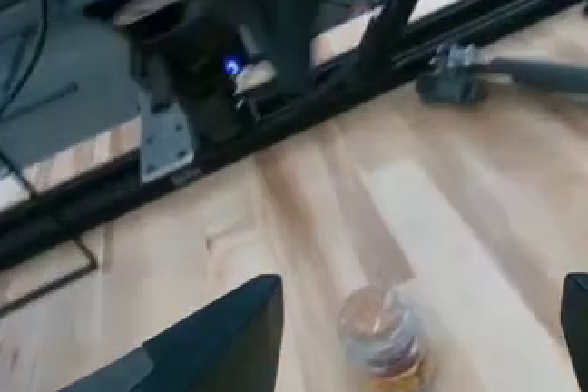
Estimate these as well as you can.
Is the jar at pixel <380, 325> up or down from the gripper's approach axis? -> down
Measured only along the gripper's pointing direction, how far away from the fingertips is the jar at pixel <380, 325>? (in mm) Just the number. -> 147
